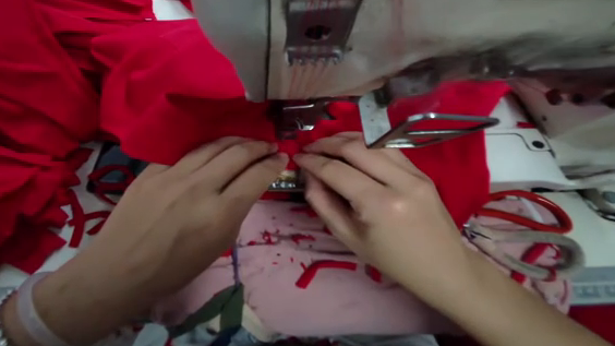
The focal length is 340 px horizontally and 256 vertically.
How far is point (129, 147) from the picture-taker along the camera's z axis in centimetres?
20.1

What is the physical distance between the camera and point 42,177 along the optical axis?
25.0cm

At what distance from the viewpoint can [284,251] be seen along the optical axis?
31.6cm

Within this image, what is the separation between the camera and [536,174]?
27.6cm

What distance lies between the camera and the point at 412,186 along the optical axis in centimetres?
19.9

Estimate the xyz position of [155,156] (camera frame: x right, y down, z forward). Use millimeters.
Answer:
(-93, -13, 200)

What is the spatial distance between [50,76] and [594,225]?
21.53 inches

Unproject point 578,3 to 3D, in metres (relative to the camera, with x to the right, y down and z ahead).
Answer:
(0.080, -0.066, 0.099)

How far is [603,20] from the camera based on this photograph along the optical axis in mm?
108

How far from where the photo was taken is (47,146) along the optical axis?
0.29m

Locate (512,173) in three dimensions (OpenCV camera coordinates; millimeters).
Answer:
(148, -3, 275)

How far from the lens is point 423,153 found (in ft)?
0.84

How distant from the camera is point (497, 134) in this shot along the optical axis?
0.28 metres

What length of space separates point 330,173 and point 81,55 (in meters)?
0.29

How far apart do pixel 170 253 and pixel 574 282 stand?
36.1 cm
